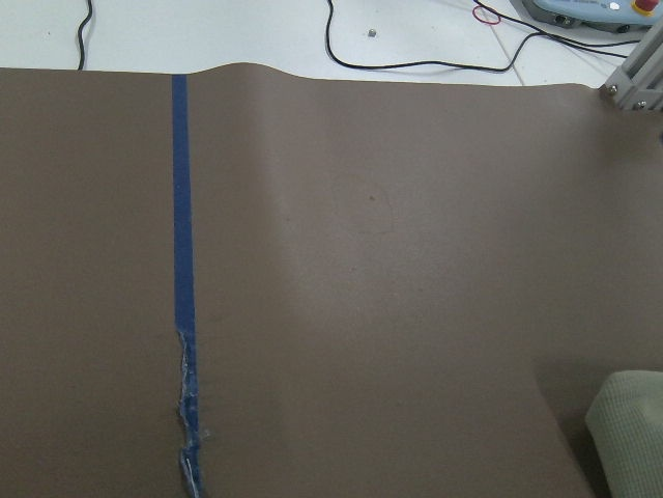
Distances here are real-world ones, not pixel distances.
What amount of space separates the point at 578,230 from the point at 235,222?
0.777 ft

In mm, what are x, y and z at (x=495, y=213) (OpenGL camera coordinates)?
(113, 27, -334)

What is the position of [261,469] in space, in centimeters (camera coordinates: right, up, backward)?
(-3.2, -10.0, -22.2)

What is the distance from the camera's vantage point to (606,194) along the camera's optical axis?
0.366 metres

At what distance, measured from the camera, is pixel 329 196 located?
314 millimetres

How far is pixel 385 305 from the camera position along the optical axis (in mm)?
279

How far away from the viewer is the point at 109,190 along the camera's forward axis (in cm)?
28.5

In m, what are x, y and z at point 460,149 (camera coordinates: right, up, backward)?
(0.096, 0.076, -0.361)

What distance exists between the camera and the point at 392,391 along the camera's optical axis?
252 mm

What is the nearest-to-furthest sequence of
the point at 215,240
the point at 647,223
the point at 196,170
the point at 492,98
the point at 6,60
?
the point at 215,240 → the point at 196,170 → the point at 647,223 → the point at 492,98 → the point at 6,60

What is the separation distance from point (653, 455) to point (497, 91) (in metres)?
0.289

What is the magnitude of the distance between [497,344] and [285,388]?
4.93 inches

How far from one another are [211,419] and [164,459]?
0.085 feet

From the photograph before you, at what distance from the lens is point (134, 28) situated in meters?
0.523

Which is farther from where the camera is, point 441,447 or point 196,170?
point 196,170

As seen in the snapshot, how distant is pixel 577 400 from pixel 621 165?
0.706 ft

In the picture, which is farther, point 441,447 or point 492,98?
point 492,98

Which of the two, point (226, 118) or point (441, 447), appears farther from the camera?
point (226, 118)

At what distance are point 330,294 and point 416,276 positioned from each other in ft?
0.184

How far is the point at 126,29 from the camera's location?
0.519m

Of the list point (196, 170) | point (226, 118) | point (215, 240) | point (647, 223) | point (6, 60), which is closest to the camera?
point (215, 240)

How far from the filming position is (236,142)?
32.3cm

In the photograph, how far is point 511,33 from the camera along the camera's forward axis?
663mm
